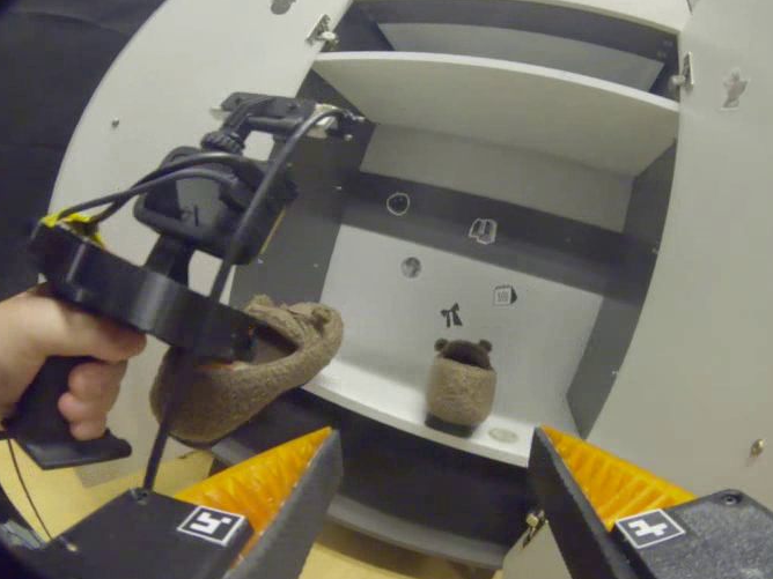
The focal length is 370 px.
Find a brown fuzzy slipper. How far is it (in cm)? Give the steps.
Position in the image: (462, 372)
Endpoints: (429, 378), (495, 386)
Apparent span = √((495 - 429)² + (386 - 378)²) = 66 px
Real span ≈ 6.8 cm
Distance = focal length × real span / apparent span = 370 × 6.8 / 66 = 38.1 cm
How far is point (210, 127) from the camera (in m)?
0.301
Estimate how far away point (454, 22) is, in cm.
41.9
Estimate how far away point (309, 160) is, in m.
0.507
